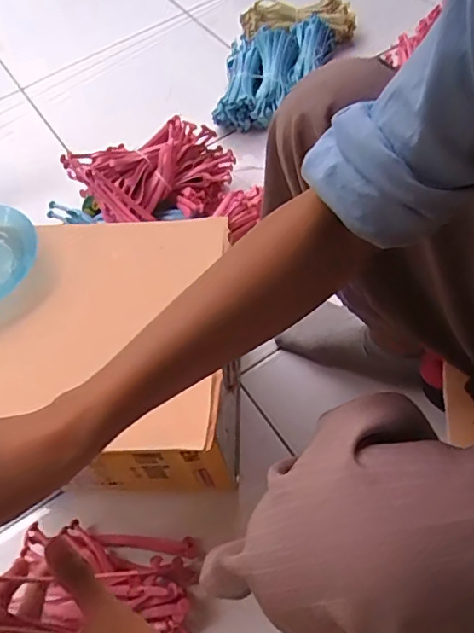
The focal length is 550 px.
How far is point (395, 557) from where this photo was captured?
23.4 cm

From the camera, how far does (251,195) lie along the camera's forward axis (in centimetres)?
81.7

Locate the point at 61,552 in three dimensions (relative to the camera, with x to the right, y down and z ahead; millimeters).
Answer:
(-95, 127, 298)

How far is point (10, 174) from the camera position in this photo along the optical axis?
1.21m

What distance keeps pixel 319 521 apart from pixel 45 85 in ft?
3.54

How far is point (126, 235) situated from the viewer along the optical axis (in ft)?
1.76

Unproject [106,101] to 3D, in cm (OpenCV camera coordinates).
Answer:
(-29.5, -48.6, 123.0)

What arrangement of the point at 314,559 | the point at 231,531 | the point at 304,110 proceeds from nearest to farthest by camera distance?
the point at 314,559 → the point at 304,110 → the point at 231,531

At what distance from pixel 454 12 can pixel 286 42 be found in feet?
2.61

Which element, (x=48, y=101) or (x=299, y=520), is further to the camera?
(x=48, y=101)

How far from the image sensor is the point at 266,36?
0.94 metres

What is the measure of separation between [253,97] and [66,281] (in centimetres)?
55.5

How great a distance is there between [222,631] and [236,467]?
168mm

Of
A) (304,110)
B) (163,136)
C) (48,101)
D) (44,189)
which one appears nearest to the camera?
(304,110)

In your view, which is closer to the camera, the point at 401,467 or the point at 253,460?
the point at 401,467

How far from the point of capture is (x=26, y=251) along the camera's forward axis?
20.27 inches

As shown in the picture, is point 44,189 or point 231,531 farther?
point 44,189

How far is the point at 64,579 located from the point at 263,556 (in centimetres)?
11.1

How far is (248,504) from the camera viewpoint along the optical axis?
0.63m

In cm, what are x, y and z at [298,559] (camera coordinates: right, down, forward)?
(2.7, 10.7, 24.4)

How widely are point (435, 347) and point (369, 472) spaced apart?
0.33m

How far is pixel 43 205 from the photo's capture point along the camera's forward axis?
1.33 m

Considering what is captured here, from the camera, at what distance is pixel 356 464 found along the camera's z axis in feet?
0.85
